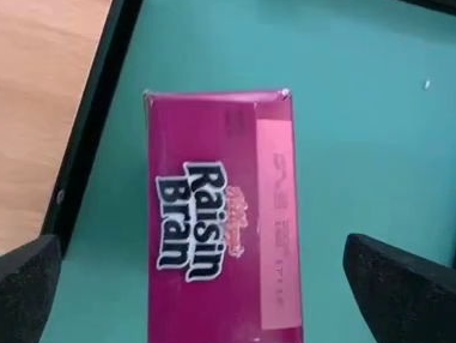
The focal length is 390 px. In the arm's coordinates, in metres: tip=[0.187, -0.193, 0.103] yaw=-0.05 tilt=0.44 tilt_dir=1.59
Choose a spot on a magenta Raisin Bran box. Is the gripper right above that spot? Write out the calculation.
Magenta Raisin Bran box: at (224, 220)
Spot straight below the gripper: (211, 259)
Error right in the picture ≈ 0.003 m
Error up in the picture ≈ 0.011 m
Picture right, in the arm's axes = (cos(yaw), sin(yaw)) = (cos(-0.05), sin(-0.05)) = (0.999, -0.050)
Picture up, in the arm's axes = (-sin(yaw), cos(yaw)) = (0.050, 0.999)
Move = error right · picture right + error up · picture up = 0.003 · (0.999, -0.050) + 0.011 · (0.050, 0.999) = (0.004, 0.011) m
Goal = tip + move = (0.187, -0.193) + (0.004, 0.011) = (0.191, -0.182) m
Distance to move = √(0.004² + 0.011²) = 0.012 m
Lined up (within 0.02 m)? 0.012 < 0.02, so yes
